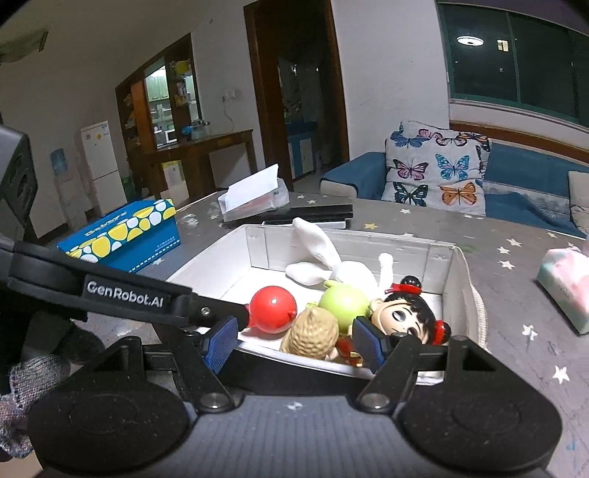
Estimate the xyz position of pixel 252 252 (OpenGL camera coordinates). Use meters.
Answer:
(-0.060, 0.003, -0.388)

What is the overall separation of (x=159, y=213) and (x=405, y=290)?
0.434 metres

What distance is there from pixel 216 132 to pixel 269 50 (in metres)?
1.031

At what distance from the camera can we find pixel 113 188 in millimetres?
3475

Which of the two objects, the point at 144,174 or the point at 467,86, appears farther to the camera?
the point at 144,174

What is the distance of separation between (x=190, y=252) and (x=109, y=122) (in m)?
4.661

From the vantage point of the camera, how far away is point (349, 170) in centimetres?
140.5

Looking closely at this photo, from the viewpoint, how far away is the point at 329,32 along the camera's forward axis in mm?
1580

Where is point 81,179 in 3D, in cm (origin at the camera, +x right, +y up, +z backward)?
(-337.1, 118.0, -321.8)

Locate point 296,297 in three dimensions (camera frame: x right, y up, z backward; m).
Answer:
(0.002, -0.052, -0.333)

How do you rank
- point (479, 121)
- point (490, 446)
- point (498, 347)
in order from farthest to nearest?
1. point (479, 121)
2. point (498, 347)
3. point (490, 446)

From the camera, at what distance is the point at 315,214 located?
1.598 ft

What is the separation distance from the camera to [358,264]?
0.288 metres

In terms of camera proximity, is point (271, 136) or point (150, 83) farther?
point (150, 83)

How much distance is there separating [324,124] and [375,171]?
2455mm

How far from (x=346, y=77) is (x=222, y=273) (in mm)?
2023

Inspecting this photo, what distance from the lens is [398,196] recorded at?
1.451m

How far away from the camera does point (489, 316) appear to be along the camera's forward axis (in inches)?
9.98

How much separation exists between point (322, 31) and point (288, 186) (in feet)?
6.986

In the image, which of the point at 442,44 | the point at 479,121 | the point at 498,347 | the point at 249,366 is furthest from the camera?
the point at 479,121

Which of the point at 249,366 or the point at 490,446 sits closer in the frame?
the point at 490,446

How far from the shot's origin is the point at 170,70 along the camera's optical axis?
262.8cm

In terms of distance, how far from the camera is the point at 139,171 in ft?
12.131
